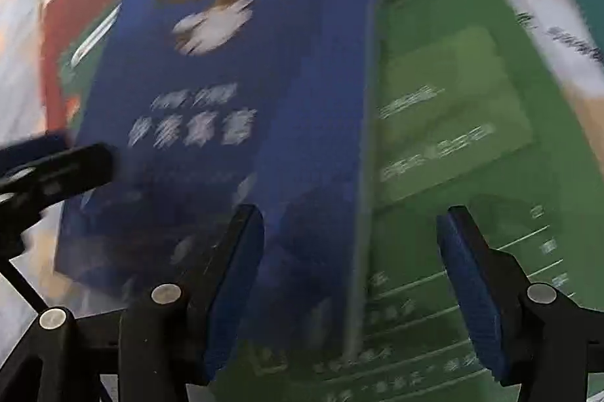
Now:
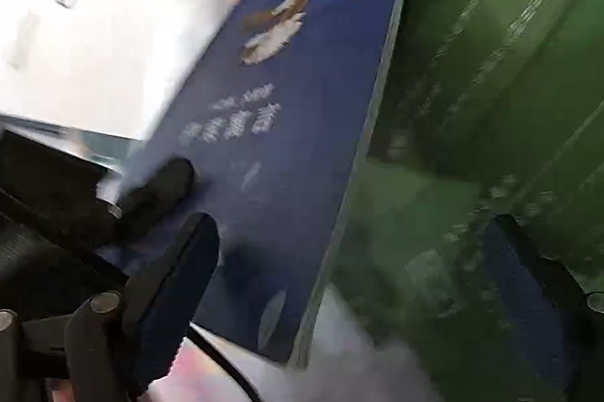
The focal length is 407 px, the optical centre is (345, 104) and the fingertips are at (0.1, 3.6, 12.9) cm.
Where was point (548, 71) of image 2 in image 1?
[454, 200]
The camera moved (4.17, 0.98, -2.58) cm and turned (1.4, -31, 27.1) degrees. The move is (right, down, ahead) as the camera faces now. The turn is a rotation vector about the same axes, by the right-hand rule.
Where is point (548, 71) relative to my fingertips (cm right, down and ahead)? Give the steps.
Match in image 1: (454, 200)
Lens distortion: significant, but it mostly cancels in the depth
Corrected for the turn = (454, 200) rotated by (-1.4, 31, -27.1) degrees = (816, 100)
Shift in x = 816 - 548 = 268 px
Pixels from centre = 816 - 345 = 471 px
Depth = (focal length · move right - pixels from centre · move ahead) / shift = (407 · 4.17 - 471 · (-2.58)) / 268 = (1697.19 - (-1215.18)) / 268 = 2912.37 / 268 = 10.9 cm
Right of the camera ≈ 6.0 cm
Down from the camera ≈ -1.0 cm
From the fingertips = (right, down, depth) - fingertips = (6.0, -1.0, 10.9) - (0.1, 3.6, 12.9) = (5.9, -4.6, -2.0) cm
Between the fingers? no
